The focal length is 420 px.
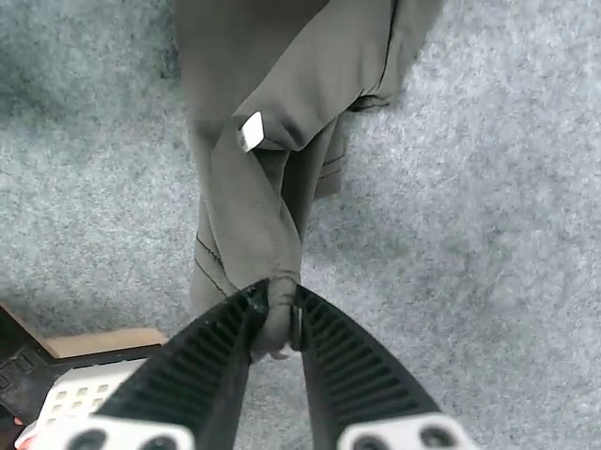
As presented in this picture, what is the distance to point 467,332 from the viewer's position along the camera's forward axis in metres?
0.28

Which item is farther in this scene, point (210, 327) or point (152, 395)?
point (210, 327)

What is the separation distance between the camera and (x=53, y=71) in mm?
215

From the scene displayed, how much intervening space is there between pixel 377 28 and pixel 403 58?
0.02m

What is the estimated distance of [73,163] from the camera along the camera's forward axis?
225 mm

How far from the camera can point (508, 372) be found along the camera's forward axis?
0.29 m

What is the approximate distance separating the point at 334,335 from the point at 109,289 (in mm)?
181

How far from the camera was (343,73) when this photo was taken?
9.00 inches

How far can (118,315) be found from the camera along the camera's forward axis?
246 mm

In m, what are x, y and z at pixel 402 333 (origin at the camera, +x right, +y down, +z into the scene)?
(0.060, 0.070, 0.275)

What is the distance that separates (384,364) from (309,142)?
0.16m

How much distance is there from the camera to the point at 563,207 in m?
0.27

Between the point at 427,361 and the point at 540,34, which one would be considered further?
the point at 427,361

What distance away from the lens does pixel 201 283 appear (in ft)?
0.80

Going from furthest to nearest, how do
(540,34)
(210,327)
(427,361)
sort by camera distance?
(427,361) → (540,34) → (210,327)

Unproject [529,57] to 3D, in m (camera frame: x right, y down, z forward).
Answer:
(0.129, -0.099, 0.251)
